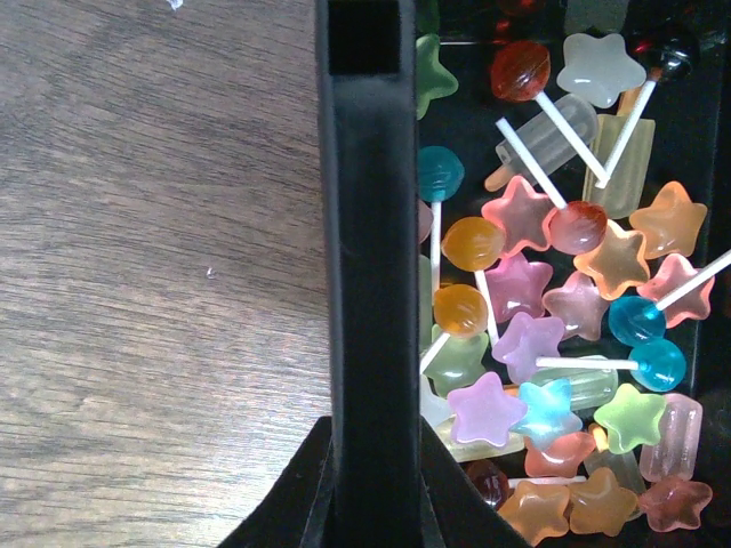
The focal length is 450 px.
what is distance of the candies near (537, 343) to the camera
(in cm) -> The camera is 12.4 centimeters from the candies near (537, 343).
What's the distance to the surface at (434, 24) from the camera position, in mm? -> Close to 109 millimeters.
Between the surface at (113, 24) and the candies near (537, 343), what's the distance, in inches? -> Straight line: 5.4 inches.
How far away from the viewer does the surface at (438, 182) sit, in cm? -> Maybe 11.6 centimeters.
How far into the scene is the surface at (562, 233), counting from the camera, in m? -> Close to 0.119 meters.
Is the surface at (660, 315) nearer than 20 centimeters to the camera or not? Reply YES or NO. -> YES
